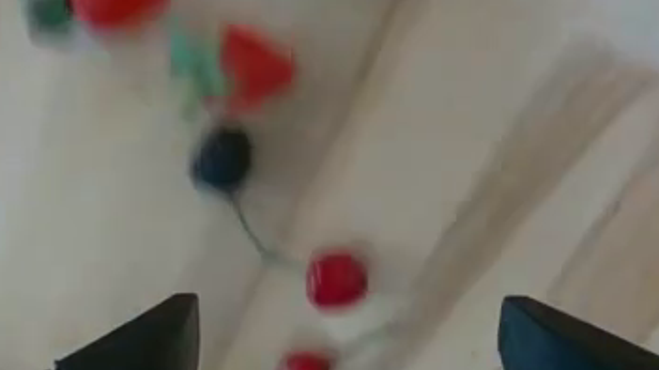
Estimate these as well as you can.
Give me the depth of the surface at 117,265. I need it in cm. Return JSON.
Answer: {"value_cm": 26.7}
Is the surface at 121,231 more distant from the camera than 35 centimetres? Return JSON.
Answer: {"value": false}
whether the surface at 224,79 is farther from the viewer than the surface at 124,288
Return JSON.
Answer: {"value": false}
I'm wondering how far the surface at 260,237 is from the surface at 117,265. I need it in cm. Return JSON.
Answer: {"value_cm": 6.9}
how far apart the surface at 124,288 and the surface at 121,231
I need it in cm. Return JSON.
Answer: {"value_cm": 2.7}
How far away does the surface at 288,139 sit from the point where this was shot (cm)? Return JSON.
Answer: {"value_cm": 24.4}
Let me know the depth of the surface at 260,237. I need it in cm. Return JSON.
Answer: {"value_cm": 25.5}
